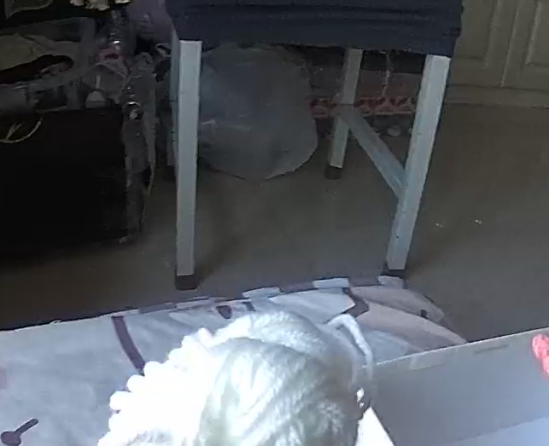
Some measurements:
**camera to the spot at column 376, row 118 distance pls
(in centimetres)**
~150.1 centimetres

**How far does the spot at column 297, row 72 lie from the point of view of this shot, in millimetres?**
~1308 millimetres

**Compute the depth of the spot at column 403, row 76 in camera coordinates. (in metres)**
~1.453 metres

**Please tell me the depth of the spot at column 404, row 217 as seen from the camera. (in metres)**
~0.966 metres

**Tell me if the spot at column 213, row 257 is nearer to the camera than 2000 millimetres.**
yes

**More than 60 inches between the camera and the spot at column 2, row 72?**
no

